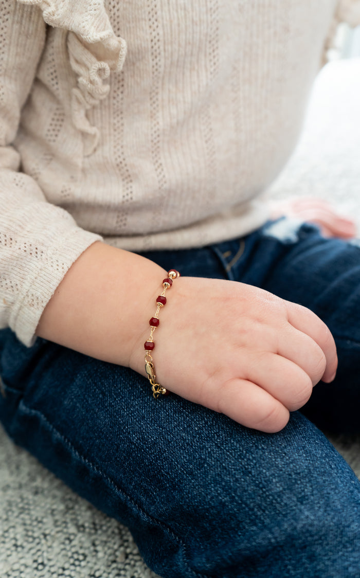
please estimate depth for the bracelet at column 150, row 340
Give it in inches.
9.8 in.

